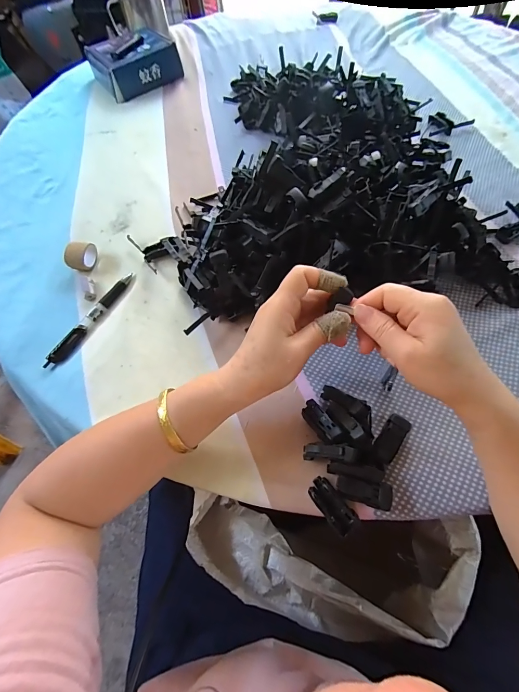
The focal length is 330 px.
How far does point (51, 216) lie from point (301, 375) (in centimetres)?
44.5

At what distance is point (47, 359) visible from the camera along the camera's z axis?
0.370 m

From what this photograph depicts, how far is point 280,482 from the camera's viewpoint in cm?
29.9

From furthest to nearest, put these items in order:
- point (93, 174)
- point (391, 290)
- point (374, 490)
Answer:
point (93, 174) → point (374, 490) → point (391, 290)

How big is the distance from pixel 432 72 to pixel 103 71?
64.2 cm

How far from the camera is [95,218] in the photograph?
479mm

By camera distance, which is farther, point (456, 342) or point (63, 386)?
point (63, 386)

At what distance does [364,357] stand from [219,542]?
35.4cm

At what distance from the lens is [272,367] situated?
0.242 metres

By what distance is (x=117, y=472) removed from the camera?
0.277 m

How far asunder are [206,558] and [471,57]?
3.453 feet

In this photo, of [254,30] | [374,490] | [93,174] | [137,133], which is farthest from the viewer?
[254,30]

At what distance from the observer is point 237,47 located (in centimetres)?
72.1

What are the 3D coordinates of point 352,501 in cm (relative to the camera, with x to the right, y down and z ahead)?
(8.1, 13.5, 28.4)

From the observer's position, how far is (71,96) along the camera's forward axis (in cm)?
67.2

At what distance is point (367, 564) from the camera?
54.6 cm

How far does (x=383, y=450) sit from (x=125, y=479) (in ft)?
0.744

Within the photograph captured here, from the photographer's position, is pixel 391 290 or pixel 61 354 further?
pixel 61 354

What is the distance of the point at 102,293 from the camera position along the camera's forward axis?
16.19 inches

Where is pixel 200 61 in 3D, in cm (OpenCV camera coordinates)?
(-12.5, -60.7, 70.0)

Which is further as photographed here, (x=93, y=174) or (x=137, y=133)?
(x=137, y=133)

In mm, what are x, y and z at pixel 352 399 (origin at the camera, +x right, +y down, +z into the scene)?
(84, 49, 296)

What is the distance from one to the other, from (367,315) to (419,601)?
1.416 ft
